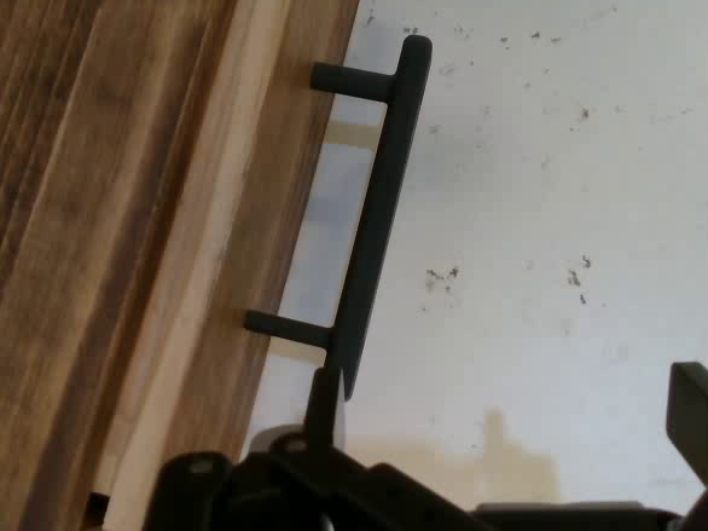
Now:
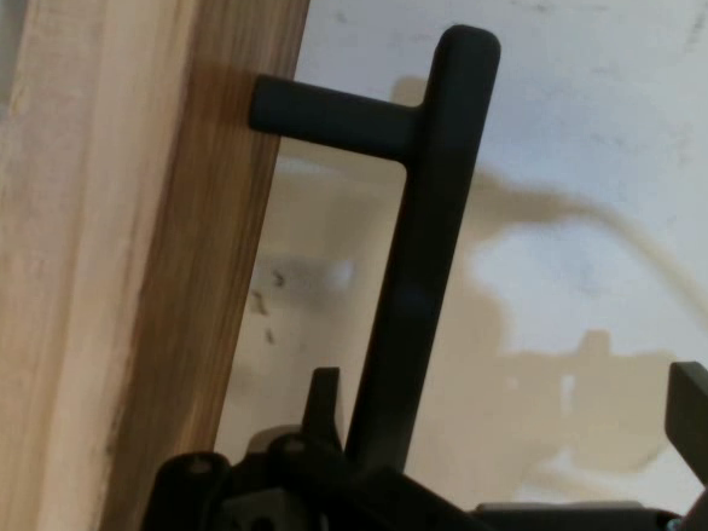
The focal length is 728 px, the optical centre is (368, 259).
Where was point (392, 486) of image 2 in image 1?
on the gripper
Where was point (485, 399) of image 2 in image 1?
out of view
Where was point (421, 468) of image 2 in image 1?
hidden
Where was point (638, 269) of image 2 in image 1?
out of view
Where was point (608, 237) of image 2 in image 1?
out of view
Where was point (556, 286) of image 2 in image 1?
out of view
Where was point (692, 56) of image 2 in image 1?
out of view
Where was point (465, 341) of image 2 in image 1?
out of view
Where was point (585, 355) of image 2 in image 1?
out of view
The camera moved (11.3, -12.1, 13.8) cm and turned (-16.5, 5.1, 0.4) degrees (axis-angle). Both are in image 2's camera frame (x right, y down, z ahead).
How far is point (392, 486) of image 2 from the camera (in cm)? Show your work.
Same point in image 1: it moves with the camera, so can't triangulate
Estimated depth ≈ 10.8 cm
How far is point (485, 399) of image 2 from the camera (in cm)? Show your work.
Same point in image 1: out of view, so can't triangulate
Estimated depth ≈ 24.7 cm
